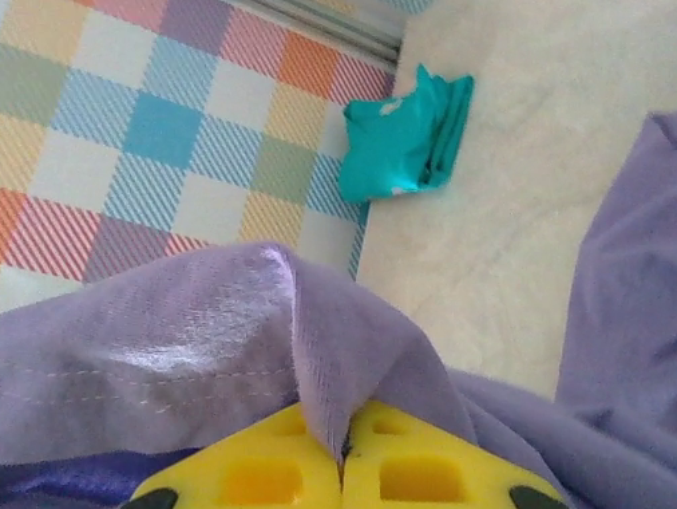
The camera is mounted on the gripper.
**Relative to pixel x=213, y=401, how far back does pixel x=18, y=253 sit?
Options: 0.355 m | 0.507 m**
0.507 m

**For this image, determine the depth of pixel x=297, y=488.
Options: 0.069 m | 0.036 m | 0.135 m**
0.069 m

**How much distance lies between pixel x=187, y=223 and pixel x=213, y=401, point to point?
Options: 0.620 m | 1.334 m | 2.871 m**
0.620 m

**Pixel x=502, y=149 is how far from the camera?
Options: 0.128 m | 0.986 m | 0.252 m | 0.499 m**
0.499 m

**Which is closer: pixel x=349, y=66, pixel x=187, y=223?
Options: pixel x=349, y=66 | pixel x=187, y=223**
pixel x=187, y=223

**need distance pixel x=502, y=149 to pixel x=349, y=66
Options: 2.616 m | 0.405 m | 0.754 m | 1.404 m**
0.405 m

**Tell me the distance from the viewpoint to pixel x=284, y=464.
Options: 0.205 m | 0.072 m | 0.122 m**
0.072 m

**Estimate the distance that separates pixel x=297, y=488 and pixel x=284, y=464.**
0.004 m

